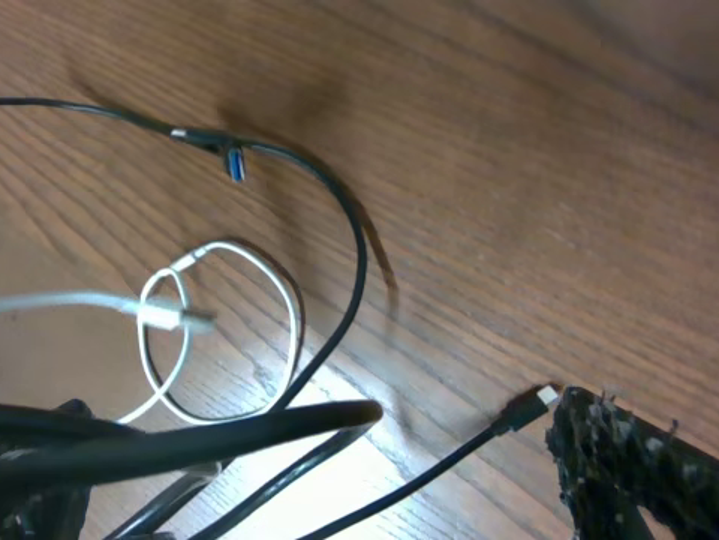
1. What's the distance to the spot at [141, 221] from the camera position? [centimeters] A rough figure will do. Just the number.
29
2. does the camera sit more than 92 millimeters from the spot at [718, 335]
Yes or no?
yes
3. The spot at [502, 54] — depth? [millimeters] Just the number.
226
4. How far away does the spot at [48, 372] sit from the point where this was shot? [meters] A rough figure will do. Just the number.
0.31
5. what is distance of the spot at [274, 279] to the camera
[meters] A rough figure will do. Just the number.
0.26
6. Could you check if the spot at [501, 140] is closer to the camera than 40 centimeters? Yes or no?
yes
